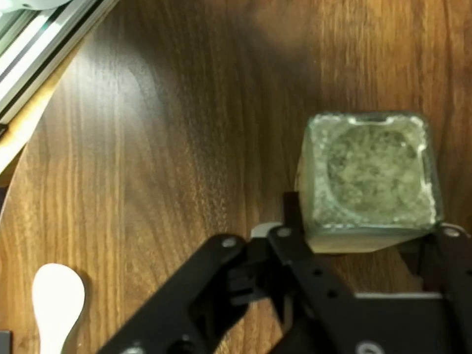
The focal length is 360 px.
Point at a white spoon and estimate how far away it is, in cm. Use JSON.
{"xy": [58, 293], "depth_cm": 24.8}
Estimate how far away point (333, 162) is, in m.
0.115
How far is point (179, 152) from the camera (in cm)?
25.2
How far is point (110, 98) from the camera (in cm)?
25.8
